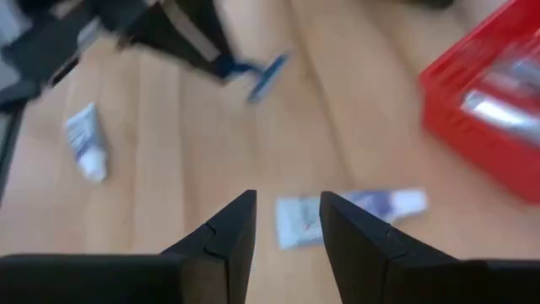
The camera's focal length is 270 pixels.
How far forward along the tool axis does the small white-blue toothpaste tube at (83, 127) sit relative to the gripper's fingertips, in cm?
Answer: 16.6
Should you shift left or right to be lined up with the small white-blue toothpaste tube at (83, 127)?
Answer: left
